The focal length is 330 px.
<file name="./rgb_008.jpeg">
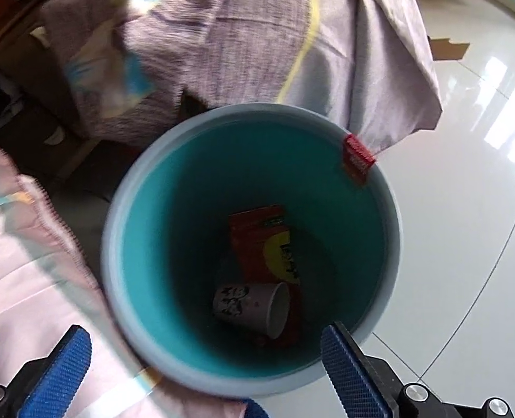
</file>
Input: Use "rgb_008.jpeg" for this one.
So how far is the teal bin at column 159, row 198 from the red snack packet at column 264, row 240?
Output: Roughly 0.183 m
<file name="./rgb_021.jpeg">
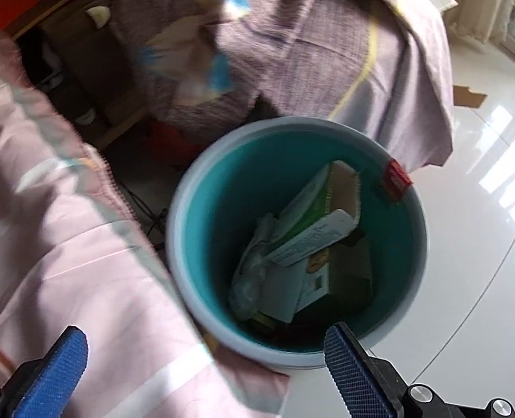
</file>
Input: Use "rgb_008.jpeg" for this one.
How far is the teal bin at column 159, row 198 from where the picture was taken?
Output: Roughly 0.303 m
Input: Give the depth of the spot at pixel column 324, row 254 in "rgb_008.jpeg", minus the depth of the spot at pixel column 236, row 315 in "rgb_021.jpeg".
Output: 0.068 m
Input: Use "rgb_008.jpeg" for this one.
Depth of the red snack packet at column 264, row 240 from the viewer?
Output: Roughly 0.444 m
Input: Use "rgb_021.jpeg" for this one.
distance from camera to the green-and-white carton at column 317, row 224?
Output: Roughly 0.320 m
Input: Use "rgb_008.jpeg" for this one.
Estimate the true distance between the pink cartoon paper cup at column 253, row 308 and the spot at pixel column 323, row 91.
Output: Roughly 0.271 m
